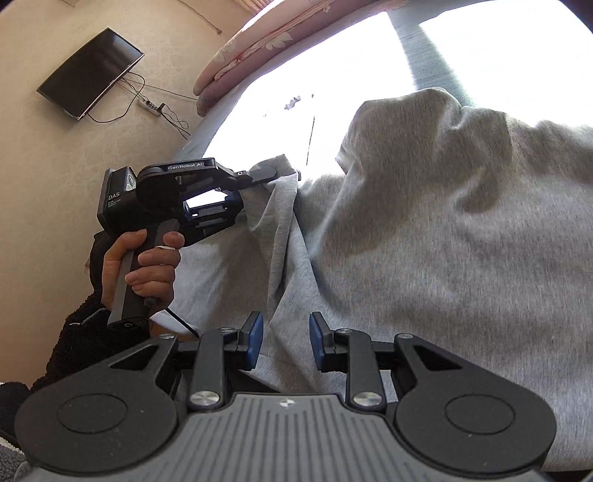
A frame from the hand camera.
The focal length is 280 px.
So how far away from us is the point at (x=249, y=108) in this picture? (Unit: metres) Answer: Approx. 0.66 metres
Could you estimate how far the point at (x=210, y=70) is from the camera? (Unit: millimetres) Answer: Approx. 1130 millimetres
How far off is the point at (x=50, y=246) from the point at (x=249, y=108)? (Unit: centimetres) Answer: Approx. 139 centimetres
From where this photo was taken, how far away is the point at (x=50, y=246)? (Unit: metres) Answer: Approx. 1.15 metres
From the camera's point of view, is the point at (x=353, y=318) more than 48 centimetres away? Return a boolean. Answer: False
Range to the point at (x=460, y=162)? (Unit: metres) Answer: Approx. 0.17 metres
